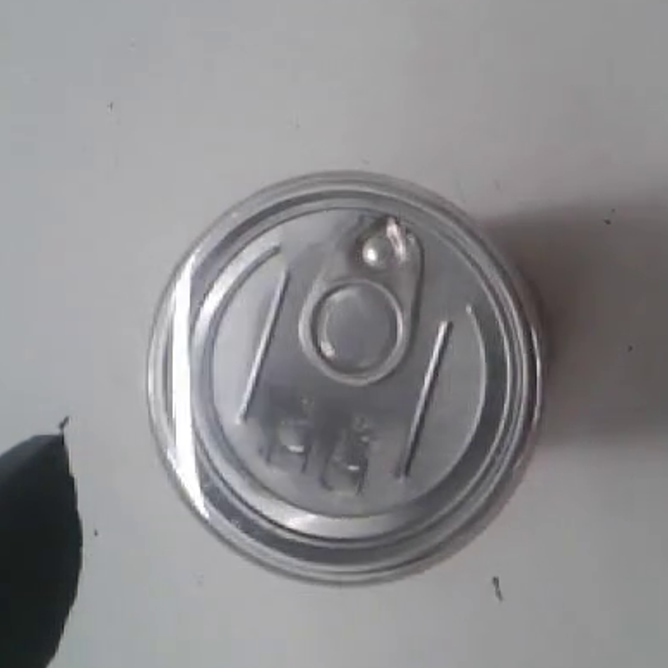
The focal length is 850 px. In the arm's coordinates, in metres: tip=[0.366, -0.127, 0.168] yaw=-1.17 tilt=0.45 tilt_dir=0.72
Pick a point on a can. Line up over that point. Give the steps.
Can: at (347, 378)
Spot straight below the gripper: (430, 459)
Gap right in the image: about -0.016 m
Gap up in the image: about 0.014 m
Image right, in the arm's axes = (cos(yaw), sin(yaw)) = (cos(-1.17), sin(-1.17)) = (0.390, -0.921)
Image up, in the arm's axes = (-sin(yaw), cos(yaw)) = (0.921, 0.390)
Move = gap right * image right + gap up * image up = -0.016 * (0.390, -0.921) + 0.014 * (0.921, 0.390) = (0.007, 0.020) m
Target = tip + move = (0.366, -0.127) + (0.007, 0.020) = (0.373, -0.107) m
Length of the move = sqrt(0.007^2 + 0.020^2) = 0.021 m
Lined up before moving (within 0.02 m)? 0.021 >= 0.02, so no
